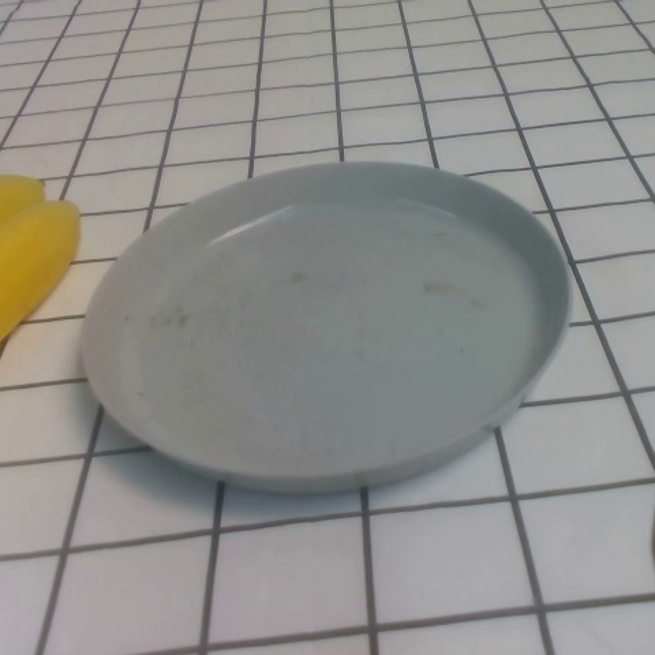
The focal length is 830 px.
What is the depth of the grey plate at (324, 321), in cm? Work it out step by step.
True size ~ 18.5 cm
Edges: (83, 327), (566, 327)
Apparent size = 566 - 83 = 483 px
Depth = focal length * true size / apparent size = 830 * 18.5 / 483 = 31.8 cm
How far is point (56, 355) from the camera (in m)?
0.343
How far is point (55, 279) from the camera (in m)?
0.367
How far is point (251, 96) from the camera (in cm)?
50.9
